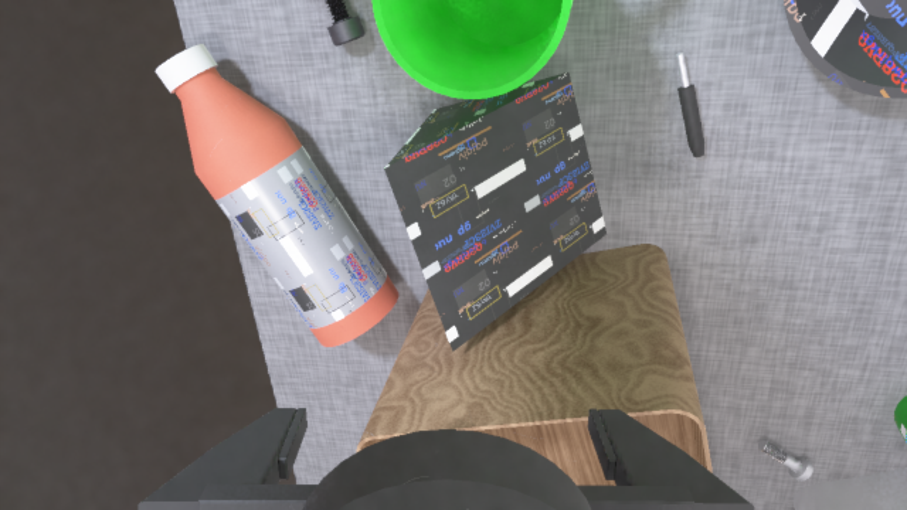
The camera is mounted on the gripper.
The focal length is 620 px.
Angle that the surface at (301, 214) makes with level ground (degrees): 46
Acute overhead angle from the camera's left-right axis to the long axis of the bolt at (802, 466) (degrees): 31
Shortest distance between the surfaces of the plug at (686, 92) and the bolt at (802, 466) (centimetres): 20.7
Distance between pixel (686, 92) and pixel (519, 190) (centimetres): 10.0
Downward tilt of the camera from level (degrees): 60
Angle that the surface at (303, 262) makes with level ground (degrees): 18
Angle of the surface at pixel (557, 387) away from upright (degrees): 0
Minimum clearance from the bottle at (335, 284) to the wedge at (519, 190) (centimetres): 5.4
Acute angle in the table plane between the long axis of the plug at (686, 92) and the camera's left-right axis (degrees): 71
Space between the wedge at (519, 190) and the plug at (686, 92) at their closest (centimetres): 5.2
